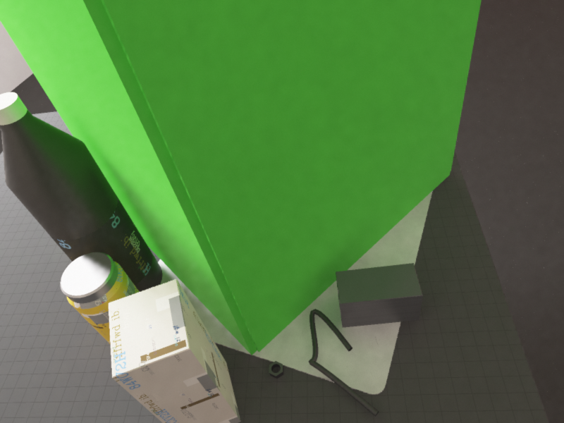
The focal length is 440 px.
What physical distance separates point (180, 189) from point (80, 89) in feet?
0.413

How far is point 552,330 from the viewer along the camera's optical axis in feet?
4.250

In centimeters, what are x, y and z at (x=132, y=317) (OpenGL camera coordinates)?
(-13.0, -9.2, -38.3)

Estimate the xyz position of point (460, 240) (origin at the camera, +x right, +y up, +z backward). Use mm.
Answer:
(246, -40, -608)

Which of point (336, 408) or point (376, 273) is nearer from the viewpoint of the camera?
point (336, 408)

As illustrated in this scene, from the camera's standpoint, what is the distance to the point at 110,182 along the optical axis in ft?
1.882

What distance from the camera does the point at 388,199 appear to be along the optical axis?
1.909ft

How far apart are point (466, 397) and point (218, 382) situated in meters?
0.265

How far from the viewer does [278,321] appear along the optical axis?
0.537 m

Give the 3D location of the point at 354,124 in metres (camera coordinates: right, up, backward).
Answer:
(0.073, 0.087, -0.443)

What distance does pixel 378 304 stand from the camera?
0.507 m

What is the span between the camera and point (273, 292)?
49.5cm

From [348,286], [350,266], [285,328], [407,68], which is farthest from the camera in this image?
[350,266]

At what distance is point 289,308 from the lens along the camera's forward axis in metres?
0.540

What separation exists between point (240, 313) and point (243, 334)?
0.132 feet

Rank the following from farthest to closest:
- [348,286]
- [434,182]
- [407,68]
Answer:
[434,182] → [348,286] → [407,68]

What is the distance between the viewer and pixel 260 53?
317 millimetres

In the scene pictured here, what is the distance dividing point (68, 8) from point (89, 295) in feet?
0.967

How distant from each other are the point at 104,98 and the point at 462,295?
1.521 feet

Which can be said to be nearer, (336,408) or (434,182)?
(336,408)

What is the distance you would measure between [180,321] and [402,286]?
261 mm

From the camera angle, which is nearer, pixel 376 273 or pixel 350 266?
pixel 376 273

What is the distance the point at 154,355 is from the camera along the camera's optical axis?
0.355m
